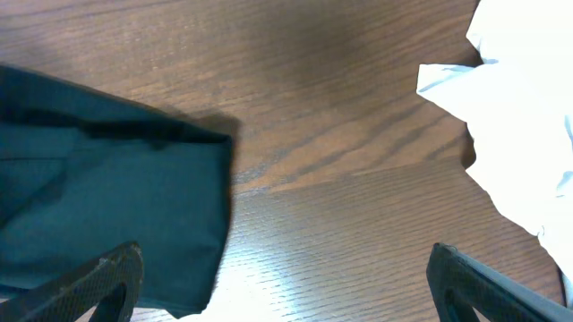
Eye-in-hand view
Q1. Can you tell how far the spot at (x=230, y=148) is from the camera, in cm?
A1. approx. 26.1 centimeters

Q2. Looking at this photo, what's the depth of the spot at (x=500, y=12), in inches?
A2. approx. 9.9 inches

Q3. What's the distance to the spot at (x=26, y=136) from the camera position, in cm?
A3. approx. 25.3 centimeters

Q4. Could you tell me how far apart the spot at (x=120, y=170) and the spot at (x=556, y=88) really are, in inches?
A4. approx. 14.2 inches

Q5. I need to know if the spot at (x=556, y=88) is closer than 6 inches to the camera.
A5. no

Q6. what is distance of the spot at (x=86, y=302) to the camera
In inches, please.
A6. approx. 2.7 inches

